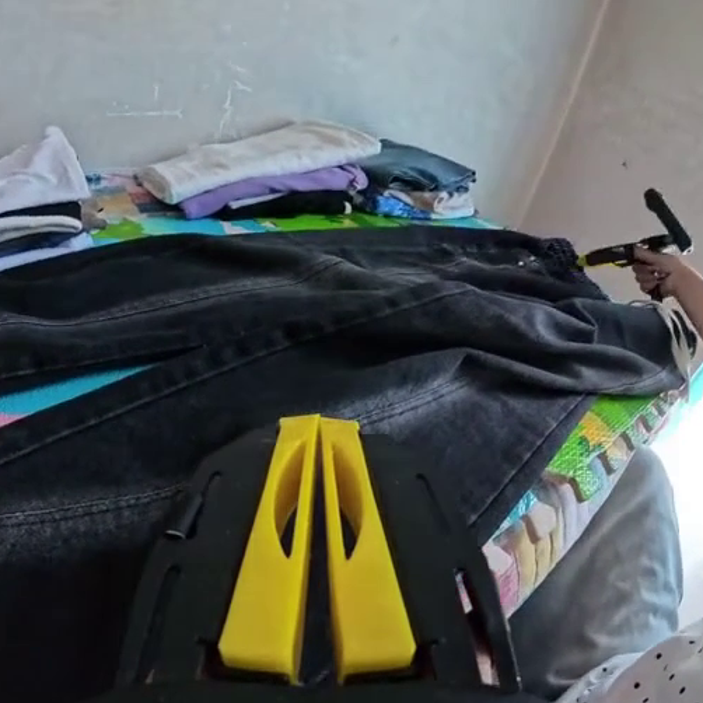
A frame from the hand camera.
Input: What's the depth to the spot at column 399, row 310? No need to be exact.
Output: 44 cm.
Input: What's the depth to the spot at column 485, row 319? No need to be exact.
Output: 46 cm.
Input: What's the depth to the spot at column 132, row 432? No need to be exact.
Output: 28 cm.
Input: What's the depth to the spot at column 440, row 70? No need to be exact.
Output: 119 cm.
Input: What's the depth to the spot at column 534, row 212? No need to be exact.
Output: 190 cm.
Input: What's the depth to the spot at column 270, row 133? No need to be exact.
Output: 96 cm.
